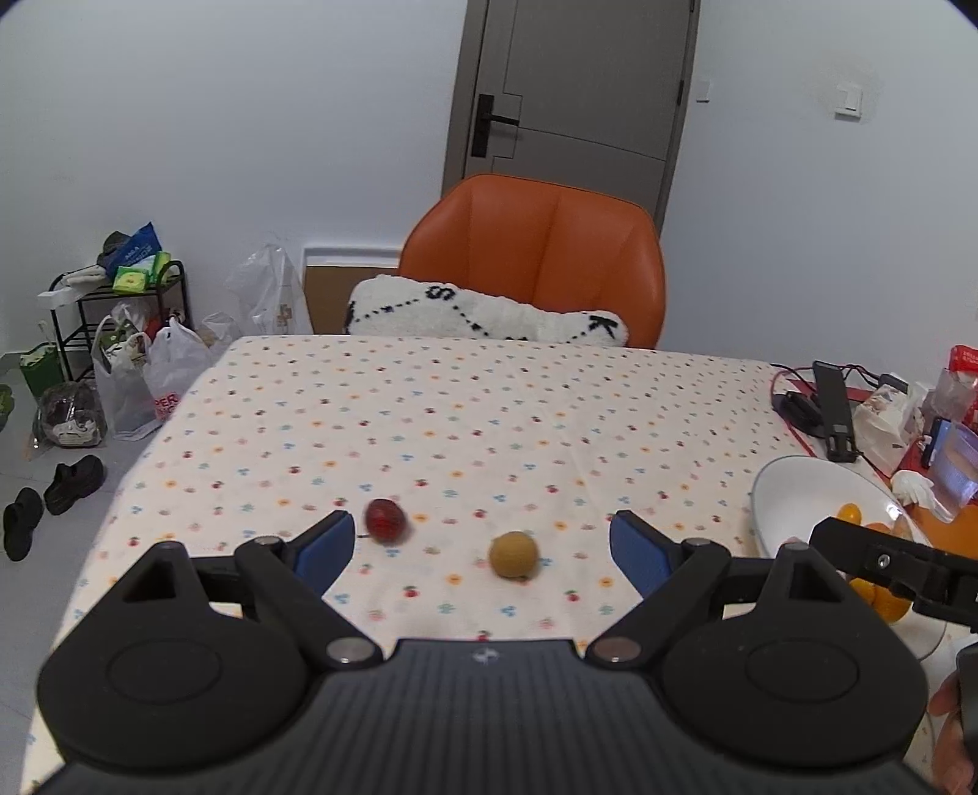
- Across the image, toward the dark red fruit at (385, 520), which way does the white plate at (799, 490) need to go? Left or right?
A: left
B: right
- A
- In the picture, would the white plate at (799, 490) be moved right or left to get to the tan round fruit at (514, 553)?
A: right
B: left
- B
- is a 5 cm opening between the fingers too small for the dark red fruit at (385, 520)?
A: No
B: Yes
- A
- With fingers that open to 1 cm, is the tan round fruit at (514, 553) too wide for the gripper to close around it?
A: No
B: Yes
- B
